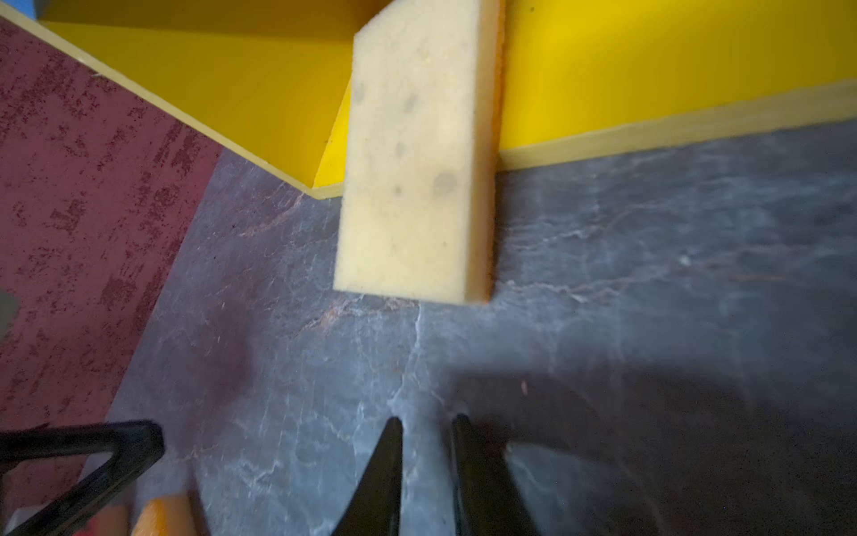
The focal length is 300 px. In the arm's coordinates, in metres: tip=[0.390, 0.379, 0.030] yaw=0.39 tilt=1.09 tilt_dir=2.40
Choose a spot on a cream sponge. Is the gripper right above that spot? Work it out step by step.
Cream sponge: pixel (418, 157)
Going straight down, the gripper lands at: (443, 431)
Offset right in the picture ≈ 0.016 m, after correcting for the viewing angle (in raw pixels, the point is left of the landing spot)
Offset up in the picture ≈ 0.083 m
Picture right, in the arm's axes = (cos(yaw), sin(yaw)) = (cos(0.39), sin(0.39)) = (0.925, 0.380)
Picture up, in the arm's axes = (-sin(yaw), cos(yaw)) = (-0.380, 0.925)
Move = offset right × picture right + offset up × picture up = 0.016 × (0.925, 0.380) + 0.083 × (-0.380, 0.925) = (-0.017, 0.083) m
New position = tip + move = (0.390, 0.379) + (-0.017, 0.083) = (0.373, 0.462) m
Distance to move = √((-0.017)² + 0.083²) = 0.085 m
Lined up (within 0.02 m)? 0.085 ≥ 0.02, so no
